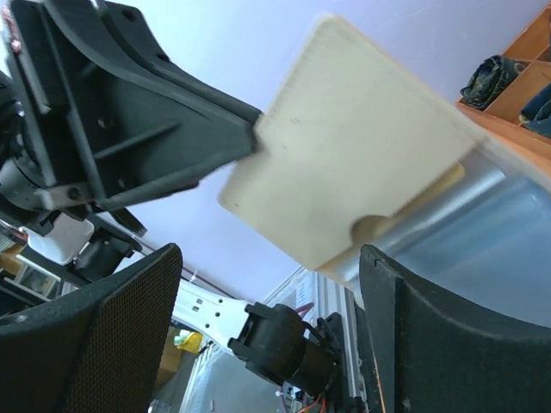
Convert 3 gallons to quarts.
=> 12 quarts
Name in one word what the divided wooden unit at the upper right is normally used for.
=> storage
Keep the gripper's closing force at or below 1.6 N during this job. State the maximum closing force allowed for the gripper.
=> 1.6 N
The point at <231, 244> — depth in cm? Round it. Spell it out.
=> eighty centimetres
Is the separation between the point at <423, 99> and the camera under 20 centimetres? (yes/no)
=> yes
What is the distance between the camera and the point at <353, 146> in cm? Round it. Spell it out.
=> twelve centimetres
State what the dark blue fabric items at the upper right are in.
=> wooden compartments
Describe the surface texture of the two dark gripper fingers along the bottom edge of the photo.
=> fine ridges or bumps
